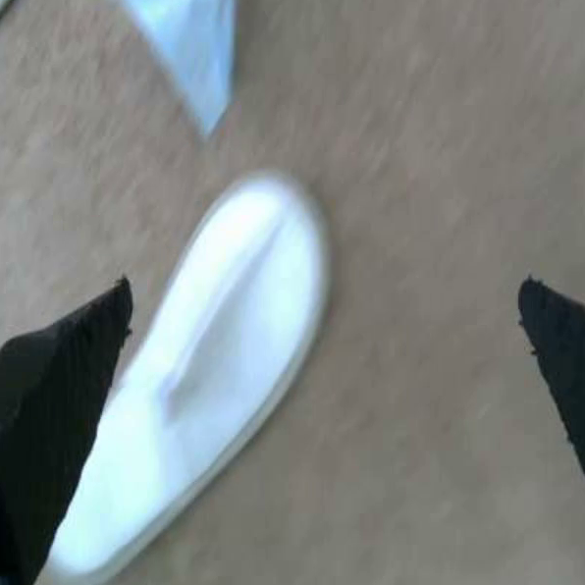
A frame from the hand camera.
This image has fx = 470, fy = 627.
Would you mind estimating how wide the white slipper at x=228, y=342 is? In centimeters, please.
9.8 centimetres
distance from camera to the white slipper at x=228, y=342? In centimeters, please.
29.8 centimetres
